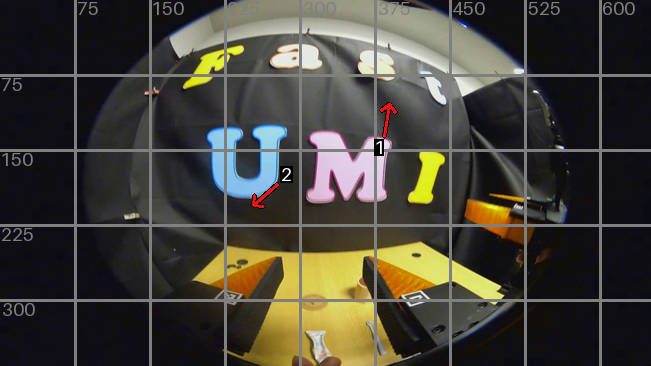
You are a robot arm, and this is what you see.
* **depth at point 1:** 61.6 cm.
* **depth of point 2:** 61.7 cm.
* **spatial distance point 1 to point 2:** 78.3 cm.
